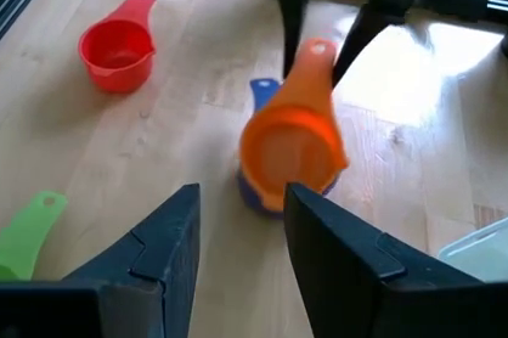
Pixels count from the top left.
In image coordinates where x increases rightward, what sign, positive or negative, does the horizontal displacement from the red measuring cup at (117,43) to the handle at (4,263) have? Negative
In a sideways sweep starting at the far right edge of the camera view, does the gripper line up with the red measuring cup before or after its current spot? After
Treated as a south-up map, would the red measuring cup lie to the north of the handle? No
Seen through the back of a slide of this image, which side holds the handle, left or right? Right
